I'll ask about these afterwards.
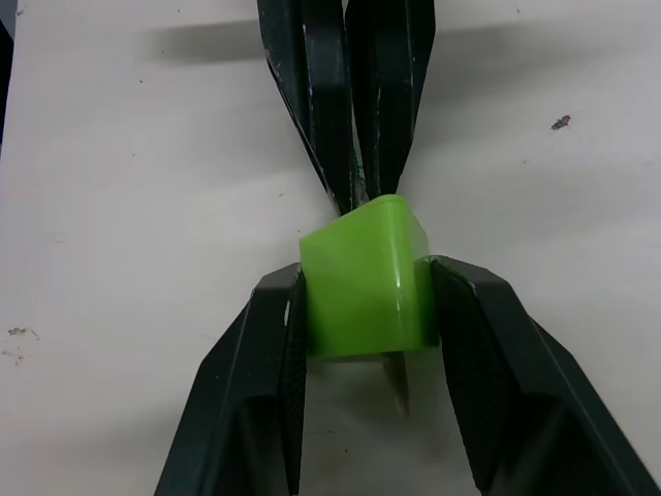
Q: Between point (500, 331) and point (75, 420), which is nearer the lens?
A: point (500, 331)
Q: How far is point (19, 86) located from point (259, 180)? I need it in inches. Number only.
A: 3.1
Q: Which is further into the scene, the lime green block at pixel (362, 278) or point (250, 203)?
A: point (250, 203)
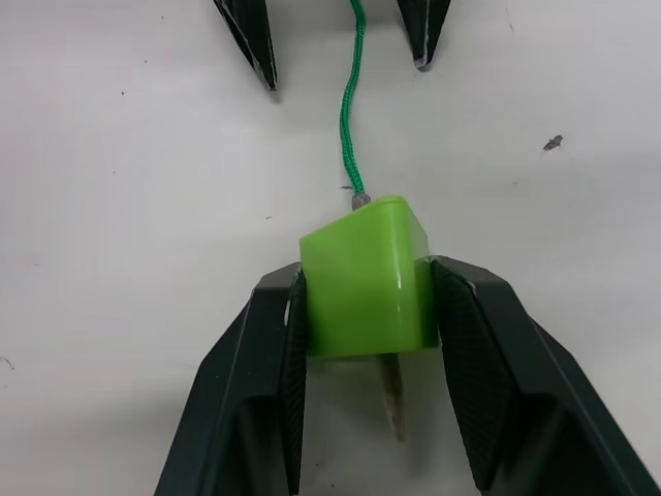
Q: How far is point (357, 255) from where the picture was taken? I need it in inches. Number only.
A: 3.3
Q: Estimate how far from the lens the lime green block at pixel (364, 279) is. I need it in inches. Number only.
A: 3.2
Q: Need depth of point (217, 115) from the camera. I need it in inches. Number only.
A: 4.5
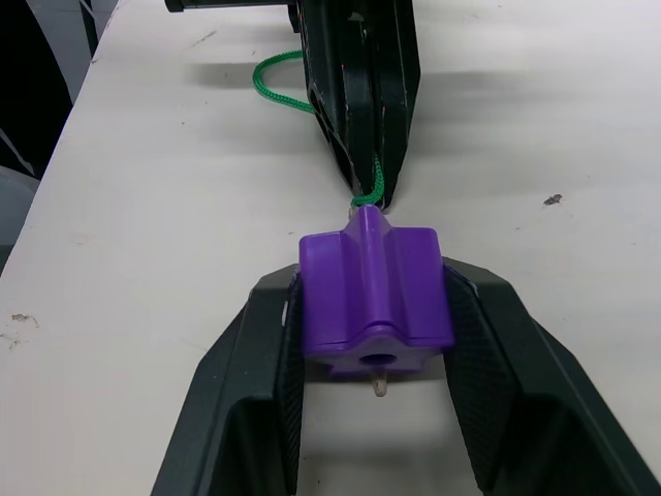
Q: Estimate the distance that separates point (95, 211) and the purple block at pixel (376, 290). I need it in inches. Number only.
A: 3.4
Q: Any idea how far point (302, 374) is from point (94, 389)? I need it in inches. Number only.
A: 1.9
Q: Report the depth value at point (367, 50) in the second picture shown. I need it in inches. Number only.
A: 4.8
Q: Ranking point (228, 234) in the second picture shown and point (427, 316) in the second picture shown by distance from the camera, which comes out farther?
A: point (228, 234) in the second picture shown
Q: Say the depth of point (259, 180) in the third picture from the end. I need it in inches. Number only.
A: 4.2
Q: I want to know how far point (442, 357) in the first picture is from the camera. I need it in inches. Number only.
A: 3.5
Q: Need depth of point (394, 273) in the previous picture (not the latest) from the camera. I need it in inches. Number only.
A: 3.0
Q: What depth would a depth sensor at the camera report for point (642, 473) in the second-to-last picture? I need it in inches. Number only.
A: 1.9
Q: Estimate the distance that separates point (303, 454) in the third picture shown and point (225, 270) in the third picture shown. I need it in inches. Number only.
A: 1.9
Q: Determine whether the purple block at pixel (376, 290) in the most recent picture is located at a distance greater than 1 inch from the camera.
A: yes
